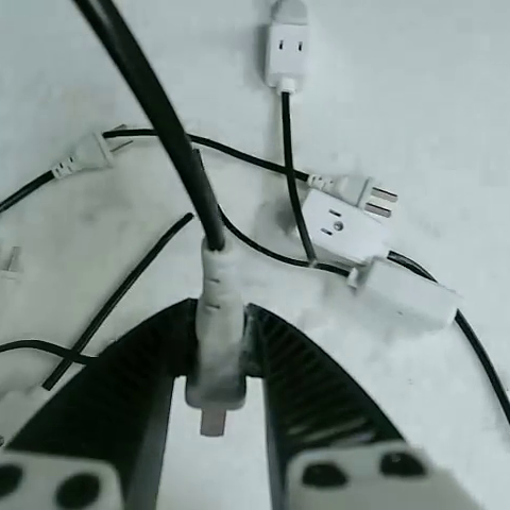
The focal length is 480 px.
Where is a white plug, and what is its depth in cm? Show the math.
Position in the image: (288, 31)
Edges: (267, 44), (307, 48)
Apparent size = √((307 - 267)² + (48 - 44)²) = 40 px
True size ≈ 2.5 cm
Distance from the camera = focal length × true size / apparent size = 480 × 2.5 / 40 = 30.0 cm
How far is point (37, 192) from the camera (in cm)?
29.3
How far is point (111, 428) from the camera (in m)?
0.09
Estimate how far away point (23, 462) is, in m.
0.07
